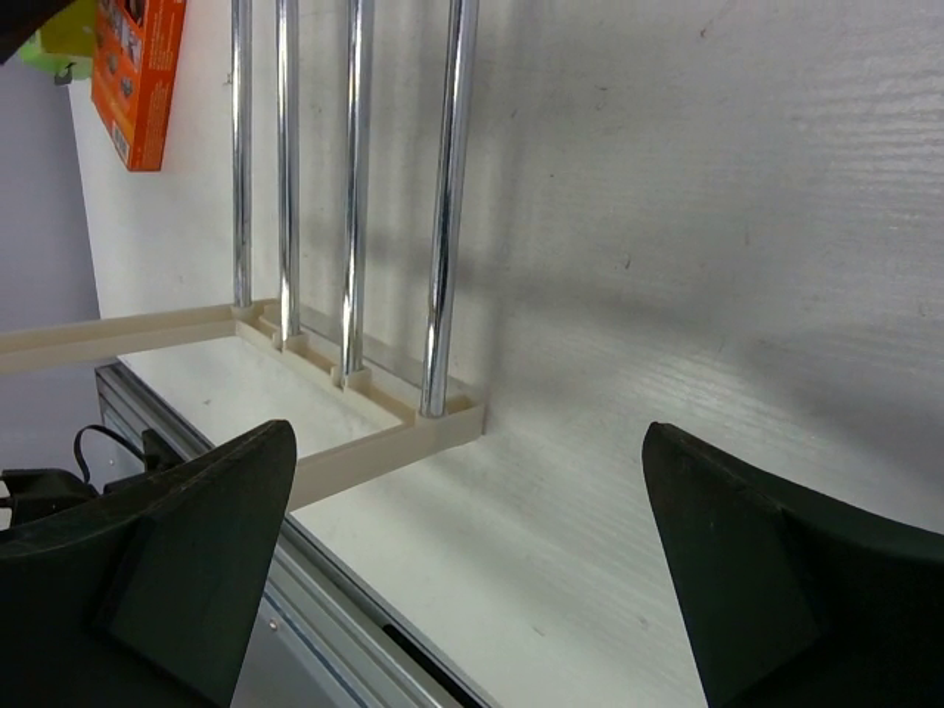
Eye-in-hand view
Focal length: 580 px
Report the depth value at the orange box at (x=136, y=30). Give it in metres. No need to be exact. From where the picture was taken, the orange box at (x=136, y=30) is about 0.39 metres away.
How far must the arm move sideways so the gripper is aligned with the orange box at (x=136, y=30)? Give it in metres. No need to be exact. The off-center distance of the orange box at (x=136, y=30) from the gripper centerline is 0.22 metres left.
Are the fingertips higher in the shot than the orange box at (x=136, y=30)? No.
